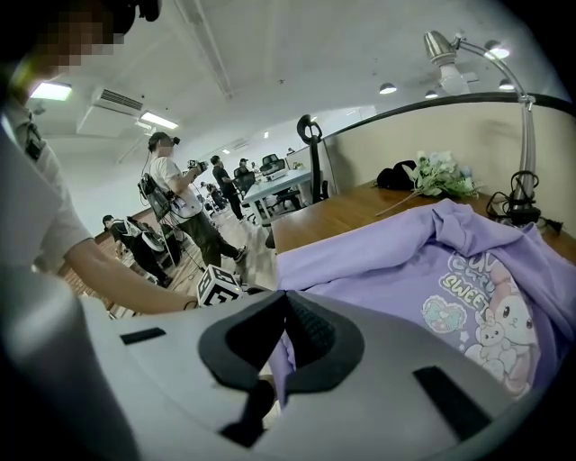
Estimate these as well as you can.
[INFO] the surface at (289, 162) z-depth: 99 inches
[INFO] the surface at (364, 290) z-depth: 6 inches
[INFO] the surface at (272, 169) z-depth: 98 inches
